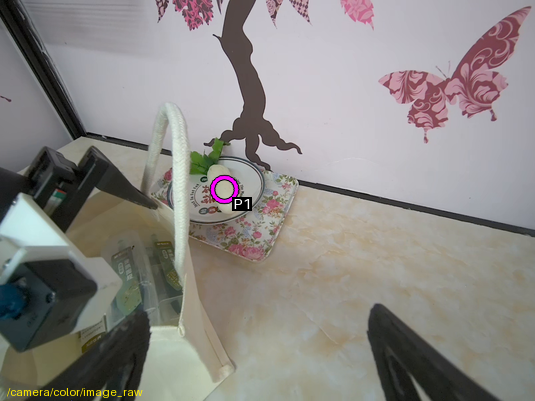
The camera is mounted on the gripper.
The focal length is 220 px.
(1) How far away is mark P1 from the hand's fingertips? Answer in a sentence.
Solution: The straight-line distance between the gripper tips and mark P1 is 13.5 in.
